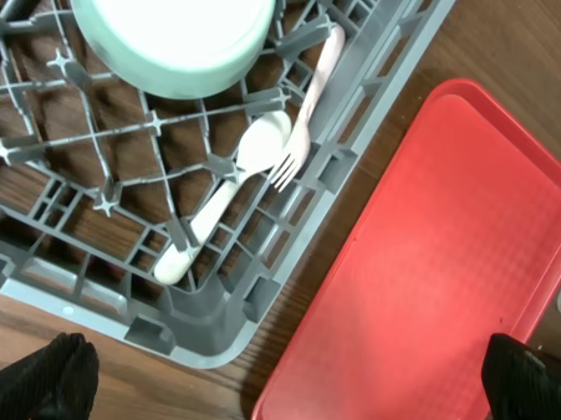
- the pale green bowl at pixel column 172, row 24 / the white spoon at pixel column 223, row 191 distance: 0.133m
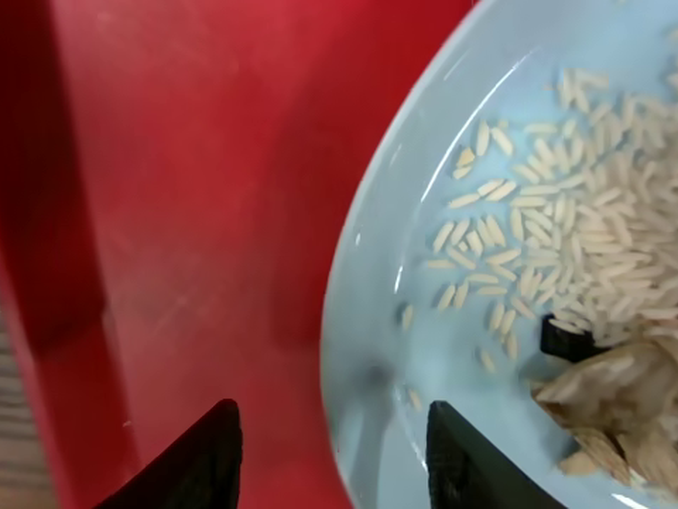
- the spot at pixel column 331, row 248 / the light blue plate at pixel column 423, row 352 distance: 0.032m
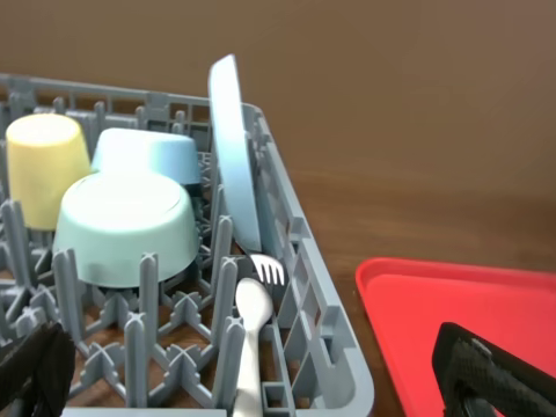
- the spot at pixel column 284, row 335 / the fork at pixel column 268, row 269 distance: 0.061m
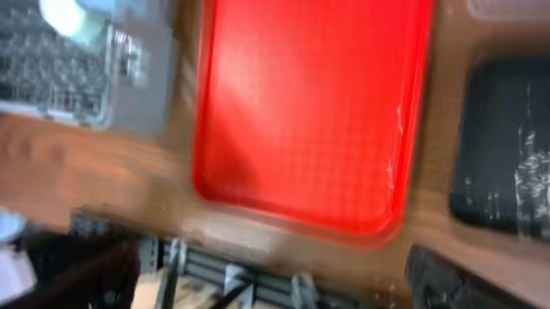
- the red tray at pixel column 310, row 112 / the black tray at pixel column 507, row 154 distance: 0.217m
